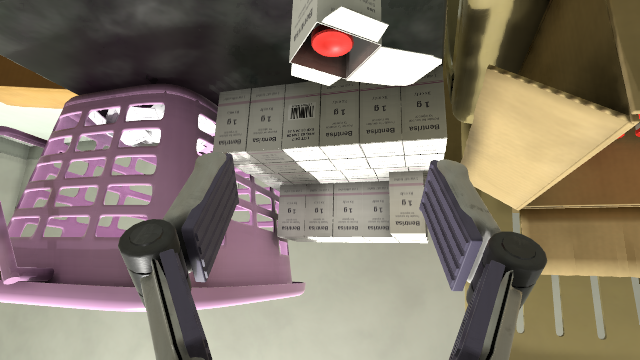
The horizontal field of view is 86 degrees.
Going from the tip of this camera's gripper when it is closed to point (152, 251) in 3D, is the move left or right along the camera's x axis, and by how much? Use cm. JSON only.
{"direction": "left", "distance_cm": 4.8}

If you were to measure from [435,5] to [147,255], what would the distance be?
23.6 cm

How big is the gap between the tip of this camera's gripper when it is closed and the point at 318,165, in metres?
0.233

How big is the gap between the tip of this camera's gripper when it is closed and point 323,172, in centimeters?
25.8

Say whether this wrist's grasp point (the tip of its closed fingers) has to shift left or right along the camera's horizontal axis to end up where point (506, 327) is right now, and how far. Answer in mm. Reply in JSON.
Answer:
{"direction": "right", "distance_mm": 41}

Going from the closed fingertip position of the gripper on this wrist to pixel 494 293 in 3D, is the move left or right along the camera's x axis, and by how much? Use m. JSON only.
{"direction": "right", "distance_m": 0.038}

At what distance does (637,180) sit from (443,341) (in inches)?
34.99

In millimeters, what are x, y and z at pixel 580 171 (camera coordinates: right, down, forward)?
(311, -10, 412)

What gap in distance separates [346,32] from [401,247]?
3.737ft

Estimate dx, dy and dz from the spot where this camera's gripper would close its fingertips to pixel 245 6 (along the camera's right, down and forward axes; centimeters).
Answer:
(-5.6, -12.6, 10.6)

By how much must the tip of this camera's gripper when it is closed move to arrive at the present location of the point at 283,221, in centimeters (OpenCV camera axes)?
(-5.1, 4.9, 30.6)

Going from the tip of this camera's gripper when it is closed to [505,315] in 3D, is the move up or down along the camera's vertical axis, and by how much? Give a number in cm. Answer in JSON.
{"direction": "down", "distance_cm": 2.9}

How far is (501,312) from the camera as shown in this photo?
0.262ft

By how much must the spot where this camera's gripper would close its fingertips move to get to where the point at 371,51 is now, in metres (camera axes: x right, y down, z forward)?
(0.023, -0.072, 0.044)

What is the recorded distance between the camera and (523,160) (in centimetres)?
29.5

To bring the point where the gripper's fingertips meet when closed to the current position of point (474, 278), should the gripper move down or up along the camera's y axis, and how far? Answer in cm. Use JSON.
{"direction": "down", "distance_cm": 2.6}

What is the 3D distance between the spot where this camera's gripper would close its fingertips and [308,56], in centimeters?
9.6

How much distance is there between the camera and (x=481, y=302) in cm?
8.2

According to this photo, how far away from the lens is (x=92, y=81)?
348 millimetres

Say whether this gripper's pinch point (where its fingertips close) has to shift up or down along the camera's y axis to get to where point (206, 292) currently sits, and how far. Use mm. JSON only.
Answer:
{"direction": "down", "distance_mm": 85}
